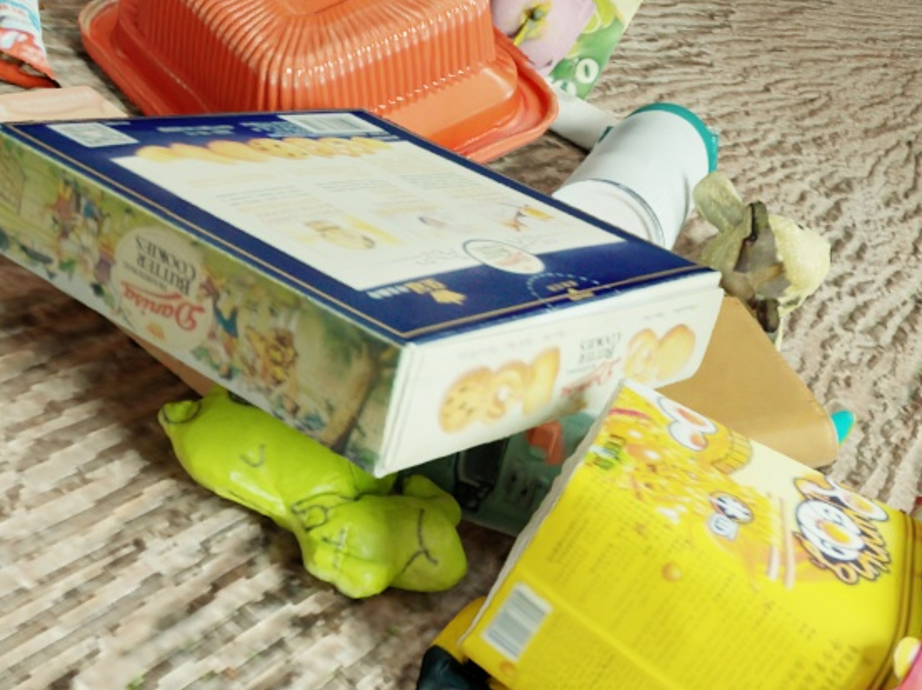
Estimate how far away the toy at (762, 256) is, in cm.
80.4
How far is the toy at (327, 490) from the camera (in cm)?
49.8
